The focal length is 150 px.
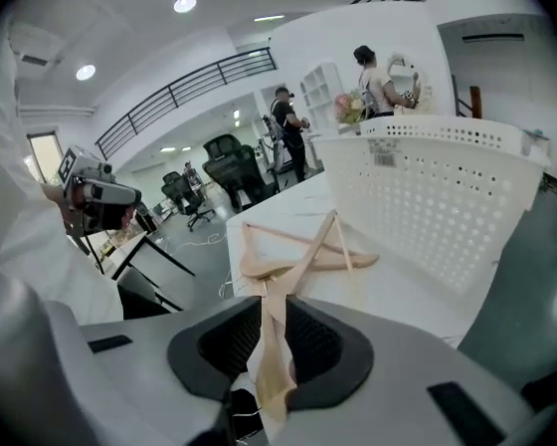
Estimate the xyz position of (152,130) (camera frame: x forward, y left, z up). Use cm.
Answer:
(324.8, 374.6, 277.0)

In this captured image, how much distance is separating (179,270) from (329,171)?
220.8 centimetres

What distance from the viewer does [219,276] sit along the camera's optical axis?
4.763 feet

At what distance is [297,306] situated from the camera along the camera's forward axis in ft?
0.30

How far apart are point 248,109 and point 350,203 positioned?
5224 mm

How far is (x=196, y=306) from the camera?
3.943ft

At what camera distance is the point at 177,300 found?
132.9cm

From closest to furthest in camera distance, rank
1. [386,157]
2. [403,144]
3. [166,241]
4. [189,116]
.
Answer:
[403,144], [386,157], [166,241], [189,116]

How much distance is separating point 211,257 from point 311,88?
346.9 cm

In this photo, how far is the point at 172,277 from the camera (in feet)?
5.55

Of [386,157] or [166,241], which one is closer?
[386,157]

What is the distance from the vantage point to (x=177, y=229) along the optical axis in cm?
315.9

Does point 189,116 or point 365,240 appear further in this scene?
point 189,116

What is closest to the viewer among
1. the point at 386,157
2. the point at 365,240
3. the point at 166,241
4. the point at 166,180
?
the point at 386,157

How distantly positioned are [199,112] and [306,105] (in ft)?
10.08

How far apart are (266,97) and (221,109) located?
55.09 inches

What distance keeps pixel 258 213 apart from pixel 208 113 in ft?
16.36

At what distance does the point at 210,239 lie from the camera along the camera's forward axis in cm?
218.8

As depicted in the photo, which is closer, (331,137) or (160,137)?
(331,137)

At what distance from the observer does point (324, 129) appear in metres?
2.72

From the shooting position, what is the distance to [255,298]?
104 mm

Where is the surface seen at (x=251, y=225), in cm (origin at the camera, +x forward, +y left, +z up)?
(53.0, 9.8, -0.9)

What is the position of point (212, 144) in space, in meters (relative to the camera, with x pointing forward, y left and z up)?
(1.097, 0.544, 0.648)
